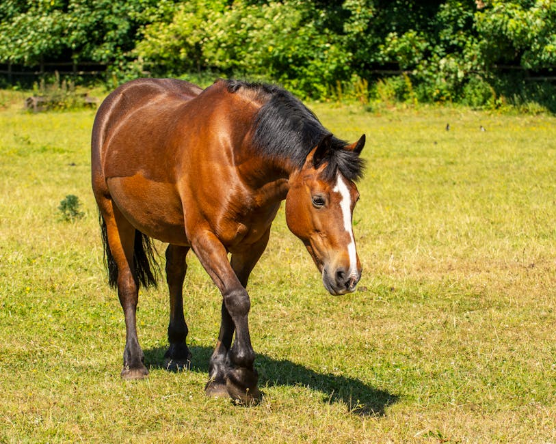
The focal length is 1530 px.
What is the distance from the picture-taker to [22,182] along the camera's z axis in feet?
81.7

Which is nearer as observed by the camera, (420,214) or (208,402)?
(208,402)

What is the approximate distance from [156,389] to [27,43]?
4502cm

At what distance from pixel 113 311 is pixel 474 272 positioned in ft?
12.8

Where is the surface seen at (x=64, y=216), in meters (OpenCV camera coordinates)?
(-2.76, -0.07, 19.84)

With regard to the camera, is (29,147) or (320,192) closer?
(320,192)

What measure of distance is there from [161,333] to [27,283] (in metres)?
2.44

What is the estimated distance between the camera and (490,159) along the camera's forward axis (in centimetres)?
2791

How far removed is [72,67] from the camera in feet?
190

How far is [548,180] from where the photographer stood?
2383cm

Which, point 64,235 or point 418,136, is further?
point 418,136

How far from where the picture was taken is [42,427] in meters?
8.97

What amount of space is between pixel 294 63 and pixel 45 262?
3282cm

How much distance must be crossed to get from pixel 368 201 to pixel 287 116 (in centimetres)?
1276

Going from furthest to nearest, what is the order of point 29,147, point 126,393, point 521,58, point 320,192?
1. point 521,58
2. point 29,147
3. point 126,393
4. point 320,192

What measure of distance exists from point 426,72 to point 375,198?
22.7 metres

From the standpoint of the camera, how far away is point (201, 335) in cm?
1285

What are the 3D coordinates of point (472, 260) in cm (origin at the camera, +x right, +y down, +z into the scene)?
(206, 41, 1622)

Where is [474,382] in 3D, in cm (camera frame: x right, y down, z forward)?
(134, 109, 1042)

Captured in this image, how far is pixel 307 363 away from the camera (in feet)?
37.4

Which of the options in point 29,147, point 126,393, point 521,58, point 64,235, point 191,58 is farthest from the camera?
point 191,58

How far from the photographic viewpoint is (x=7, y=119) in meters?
43.0

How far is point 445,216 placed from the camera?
19.6 metres
